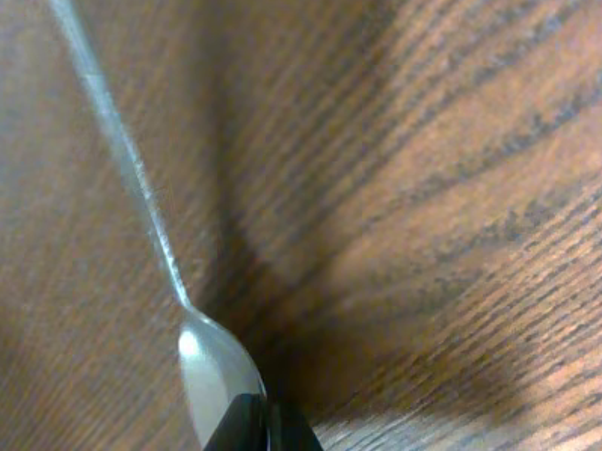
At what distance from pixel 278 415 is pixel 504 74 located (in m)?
0.062

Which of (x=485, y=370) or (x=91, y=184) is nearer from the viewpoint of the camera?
(x=485, y=370)

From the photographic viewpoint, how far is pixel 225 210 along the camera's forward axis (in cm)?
9.5

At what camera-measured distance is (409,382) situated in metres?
0.085

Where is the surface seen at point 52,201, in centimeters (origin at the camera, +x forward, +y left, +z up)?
(11.9, 6.3, 0.6)

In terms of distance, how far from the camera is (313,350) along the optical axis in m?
0.092

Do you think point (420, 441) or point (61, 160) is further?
point (61, 160)

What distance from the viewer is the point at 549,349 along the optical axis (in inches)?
2.89

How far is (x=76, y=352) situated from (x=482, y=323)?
0.104 meters

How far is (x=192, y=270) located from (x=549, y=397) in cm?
6.8

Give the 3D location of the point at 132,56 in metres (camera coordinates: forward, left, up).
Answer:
(0.098, 0.035, 0.034)

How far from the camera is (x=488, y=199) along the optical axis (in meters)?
0.073

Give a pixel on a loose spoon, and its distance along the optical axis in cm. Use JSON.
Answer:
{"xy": [213, 368], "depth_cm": 10.4}

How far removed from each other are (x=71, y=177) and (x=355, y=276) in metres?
0.074

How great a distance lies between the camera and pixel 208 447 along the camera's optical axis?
7.0 cm

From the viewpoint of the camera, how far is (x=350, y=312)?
0.087 metres

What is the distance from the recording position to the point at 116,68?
0.329ft
